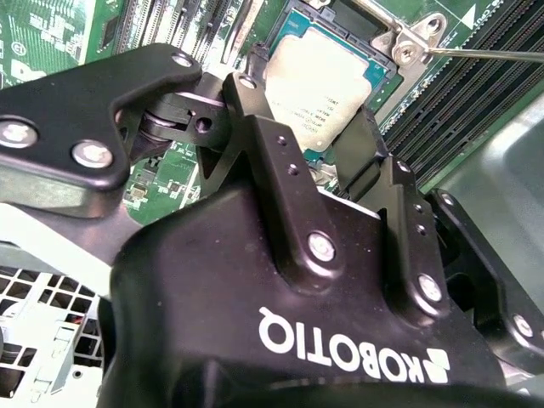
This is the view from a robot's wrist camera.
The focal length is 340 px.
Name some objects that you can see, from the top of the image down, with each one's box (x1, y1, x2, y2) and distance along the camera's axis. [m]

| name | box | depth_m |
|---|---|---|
| green motherboard | [0, 0, 503, 224] | 0.130 |
| black memory slot | [385, 0, 544, 185] | 0.146 |
| black memory slot | [196, 0, 232, 63] | 0.126 |
| black memory slot | [114, 0, 138, 54] | 0.126 |
| black memory slot | [140, 0, 167, 46] | 0.123 |
| metal retention lever | [354, 0, 544, 123] | 0.129 |
| black memory slot | [167, 0, 184, 43] | 0.124 |
| black memory slot | [191, 0, 223, 62] | 0.124 |
| black memory slot | [135, 0, 157, 47] | 0.125 |

